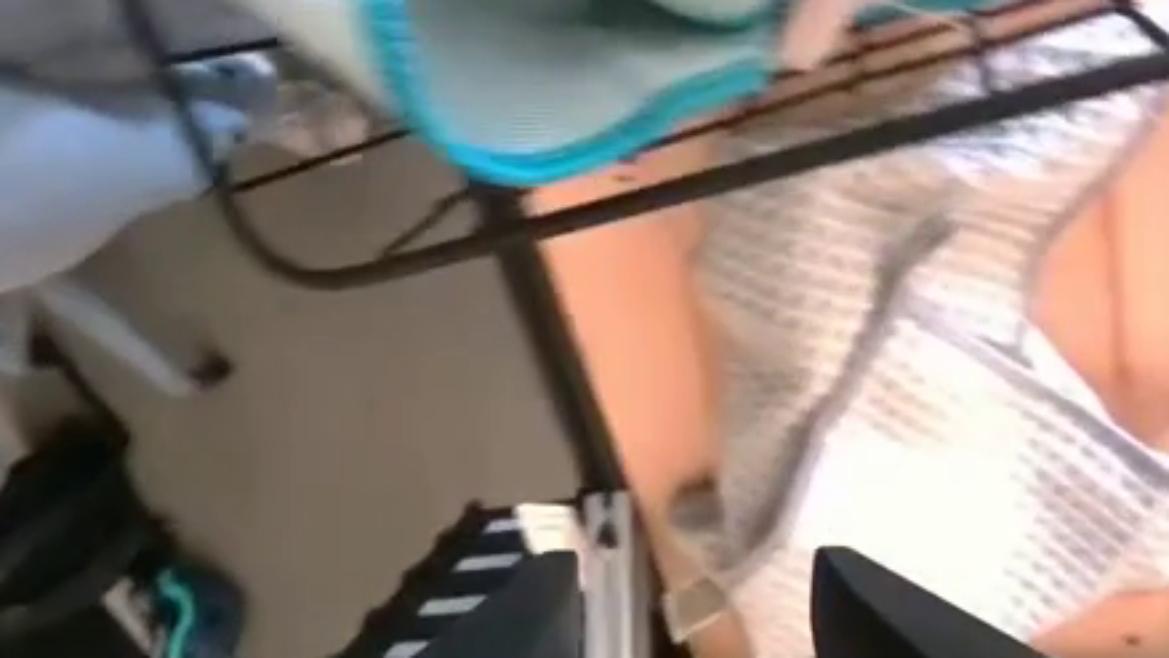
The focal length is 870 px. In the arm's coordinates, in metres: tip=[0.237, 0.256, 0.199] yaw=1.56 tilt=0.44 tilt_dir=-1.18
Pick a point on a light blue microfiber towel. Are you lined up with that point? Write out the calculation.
Light blue microfiber towel: pixel (541, 67)
Spot straight below the gripper: (920, 228)
Gap right in the picture ≈ -0.060 m
Gap up in the picture ≈ 0.052 m
Picture right, in the arm's axes = (cos(yaw), sin(yaw)) = (cos(1.56), sin(1.56)) = (0.011, 1.000)
Picture up, in the arm's axes = (-sin(yaw), cos(yaw)) = (-1.000, 0.011)
Move = gap right · picture right + gap up · picture up = -0.060 · (0.011, 1.000) + 0.052 · (-1.000, 0.011) = (-0.053, -0.059) m
Target = tip + move = (0.237, 0.256) + (-0.053, -0.059) = (0.184, 0.197) m
Distance to move = √((-0.053)² + (-0.059)²) = 0.079 m
Lined up (within 0.02 m)? 0.079 ≥ 0.02, so no
